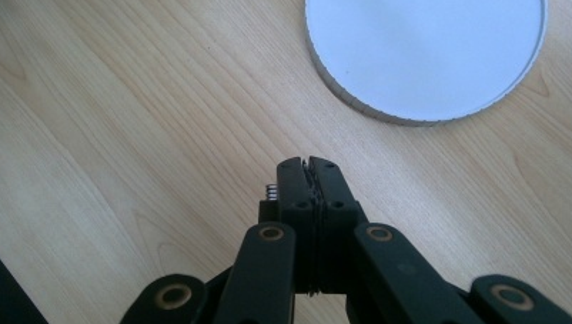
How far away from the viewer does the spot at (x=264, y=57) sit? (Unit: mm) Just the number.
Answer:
234
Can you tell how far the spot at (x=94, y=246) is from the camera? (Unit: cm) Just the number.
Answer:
22.3
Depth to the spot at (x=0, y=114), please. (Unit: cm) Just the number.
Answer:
23.5
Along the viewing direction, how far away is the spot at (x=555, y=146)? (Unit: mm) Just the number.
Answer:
224
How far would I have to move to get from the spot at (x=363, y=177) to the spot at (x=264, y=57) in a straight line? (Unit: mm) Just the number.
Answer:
115
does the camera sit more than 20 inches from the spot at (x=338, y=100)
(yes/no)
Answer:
No.
